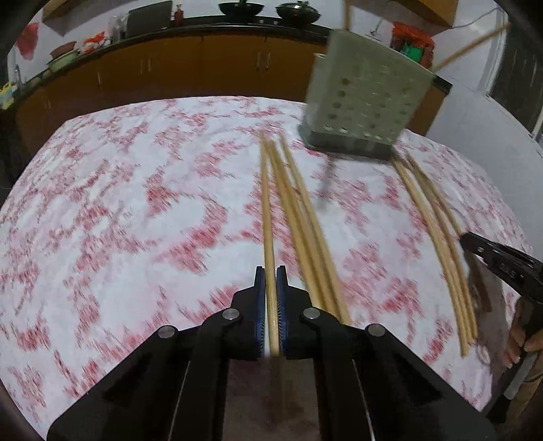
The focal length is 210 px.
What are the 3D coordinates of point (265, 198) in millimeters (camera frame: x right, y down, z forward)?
(-4, -18, 172)

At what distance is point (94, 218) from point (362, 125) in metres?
0.290

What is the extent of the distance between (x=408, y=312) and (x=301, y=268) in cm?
9.5

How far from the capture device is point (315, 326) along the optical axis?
72 mm

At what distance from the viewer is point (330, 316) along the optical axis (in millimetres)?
77

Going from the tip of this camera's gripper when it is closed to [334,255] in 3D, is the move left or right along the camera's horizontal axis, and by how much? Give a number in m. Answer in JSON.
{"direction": "right", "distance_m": 0.047}

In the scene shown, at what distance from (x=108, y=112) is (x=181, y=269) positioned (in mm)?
350

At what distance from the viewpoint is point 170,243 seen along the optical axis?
5.31 inches

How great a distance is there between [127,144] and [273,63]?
1.218 meters

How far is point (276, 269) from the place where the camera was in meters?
0.134

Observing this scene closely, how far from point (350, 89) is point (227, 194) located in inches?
6.31

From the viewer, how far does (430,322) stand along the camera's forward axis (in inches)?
4.70

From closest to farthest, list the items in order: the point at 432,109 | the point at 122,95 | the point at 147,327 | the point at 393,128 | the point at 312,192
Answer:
the point at 147,327 < the point at 312,192 < the point at 393,128 < the point at 122,95 < the point at 432,109

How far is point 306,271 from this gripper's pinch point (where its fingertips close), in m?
0.024

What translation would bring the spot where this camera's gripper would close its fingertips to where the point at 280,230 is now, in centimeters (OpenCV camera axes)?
(0.8, -2.7, 2.5)

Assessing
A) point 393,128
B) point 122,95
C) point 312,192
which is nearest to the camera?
point 312,192

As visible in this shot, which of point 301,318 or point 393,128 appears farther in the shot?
point 393,128

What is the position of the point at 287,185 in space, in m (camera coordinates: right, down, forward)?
(0.015, -0.031, 0.184)

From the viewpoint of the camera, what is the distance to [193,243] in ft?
0.453

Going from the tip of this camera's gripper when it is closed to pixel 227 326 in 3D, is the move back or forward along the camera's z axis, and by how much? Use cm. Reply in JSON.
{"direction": "back", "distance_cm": 5.8}

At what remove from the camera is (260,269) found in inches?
4.75

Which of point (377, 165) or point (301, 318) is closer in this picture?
point (301, 318)

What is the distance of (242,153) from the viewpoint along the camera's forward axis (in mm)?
206

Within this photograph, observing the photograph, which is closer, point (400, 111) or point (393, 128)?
point (400, 111)

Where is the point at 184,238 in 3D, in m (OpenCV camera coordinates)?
(-0.061, 0.013, 0.139)

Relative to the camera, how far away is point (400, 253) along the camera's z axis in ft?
0.514

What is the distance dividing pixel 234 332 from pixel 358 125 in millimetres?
234
